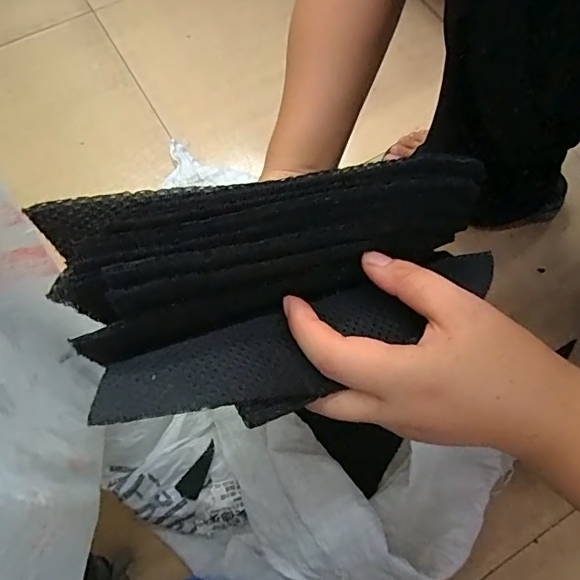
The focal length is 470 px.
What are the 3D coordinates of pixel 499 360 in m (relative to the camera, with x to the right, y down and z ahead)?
(0.091, 0.031, 0.204)

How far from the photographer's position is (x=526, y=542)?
1.640 feet

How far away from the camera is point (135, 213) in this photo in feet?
0.605

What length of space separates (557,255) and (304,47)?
452 mm

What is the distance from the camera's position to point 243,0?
0.805 m

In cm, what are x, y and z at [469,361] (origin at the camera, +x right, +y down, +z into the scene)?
(7.7, 3.1, 20.1)

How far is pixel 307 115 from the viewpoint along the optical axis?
0.380 m

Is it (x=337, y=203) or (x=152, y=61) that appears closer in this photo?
(x=337, y=203)

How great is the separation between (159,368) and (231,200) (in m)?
0.076

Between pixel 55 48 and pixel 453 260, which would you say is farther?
pixel 55 48

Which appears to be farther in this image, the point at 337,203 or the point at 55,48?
the point at 55,48

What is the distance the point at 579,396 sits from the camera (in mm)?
208

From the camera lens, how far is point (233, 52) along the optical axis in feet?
2.505

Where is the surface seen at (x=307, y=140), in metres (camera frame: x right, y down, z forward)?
(0.015, -0.123, 0.386)

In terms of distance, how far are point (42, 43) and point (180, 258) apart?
0.790m

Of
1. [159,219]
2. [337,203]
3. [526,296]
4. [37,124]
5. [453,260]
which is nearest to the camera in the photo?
[159,219]

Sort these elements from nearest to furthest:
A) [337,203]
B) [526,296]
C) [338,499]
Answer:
[337,203] → [338,499] → [526,296]

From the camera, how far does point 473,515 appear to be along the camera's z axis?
368 mm

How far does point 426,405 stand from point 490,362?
34 mm

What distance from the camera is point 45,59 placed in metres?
0.756

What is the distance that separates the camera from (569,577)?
495 millimetres

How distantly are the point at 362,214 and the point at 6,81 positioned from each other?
0.751 metres

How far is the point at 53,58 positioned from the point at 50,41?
0.126 ft
